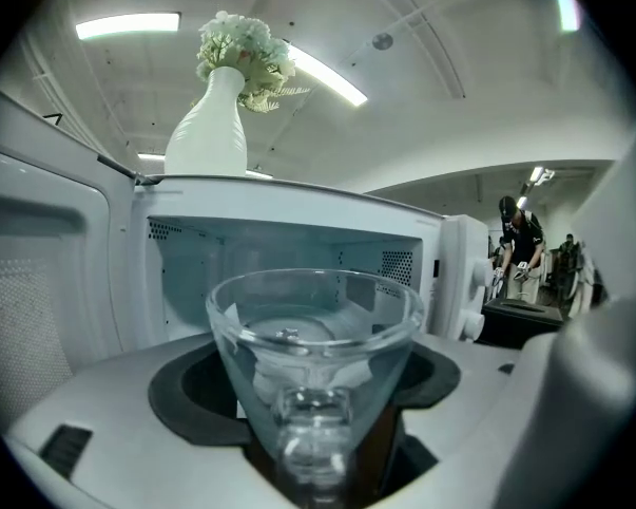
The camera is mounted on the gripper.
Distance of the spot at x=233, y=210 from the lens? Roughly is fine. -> 11 cm
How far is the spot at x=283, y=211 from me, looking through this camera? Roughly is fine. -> 12 cm
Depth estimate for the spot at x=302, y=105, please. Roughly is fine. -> 236 cm
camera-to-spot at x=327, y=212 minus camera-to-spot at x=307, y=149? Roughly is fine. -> -374 cm
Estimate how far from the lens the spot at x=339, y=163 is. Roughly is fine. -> 350 cm
